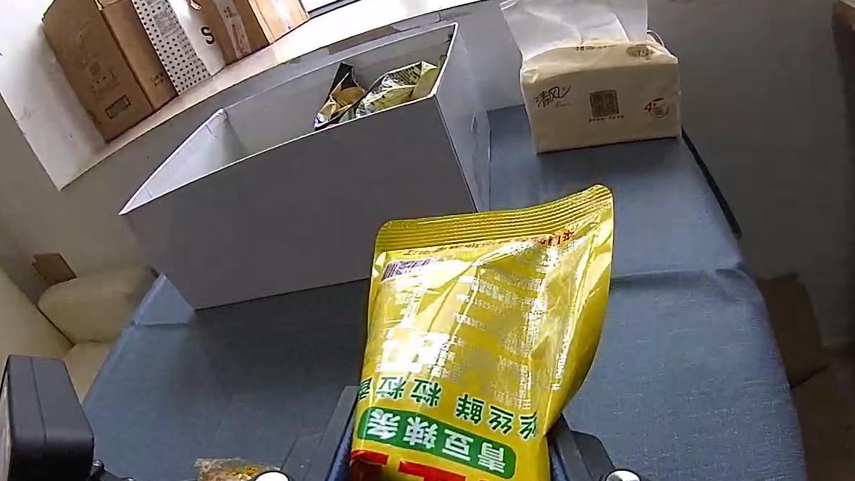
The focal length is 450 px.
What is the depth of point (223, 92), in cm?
51.9
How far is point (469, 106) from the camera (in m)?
0.333
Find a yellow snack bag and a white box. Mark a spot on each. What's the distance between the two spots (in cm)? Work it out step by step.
Yellow snack bag: at (485, 307), depth ≈ 11.3 cm
White box: at (263, 206), depth ≈ 28.4 cm
Gap across the image ≈ 14.6 cm
Depth gap = 28.4 − 11.3 = 17.1 cm
Straight-line distance = √(gap across the image² + depth gap²) = √(14.6² + 17.1²) = 22.5 cm
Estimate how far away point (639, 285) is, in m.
0.246
